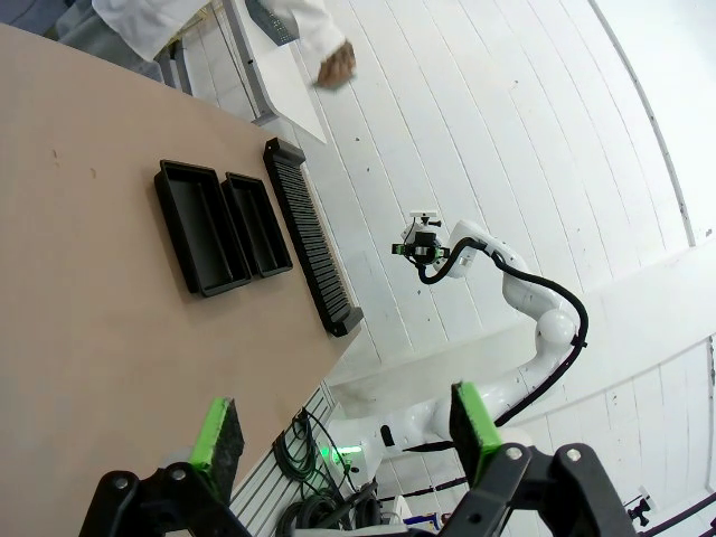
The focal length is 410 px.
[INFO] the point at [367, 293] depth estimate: 84.5 in
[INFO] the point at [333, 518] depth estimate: 31.1 in
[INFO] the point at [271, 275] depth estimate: 26.5 in
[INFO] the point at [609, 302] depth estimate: 69.2 in
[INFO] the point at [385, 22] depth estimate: 77.6 in
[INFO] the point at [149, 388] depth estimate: 14.6 in
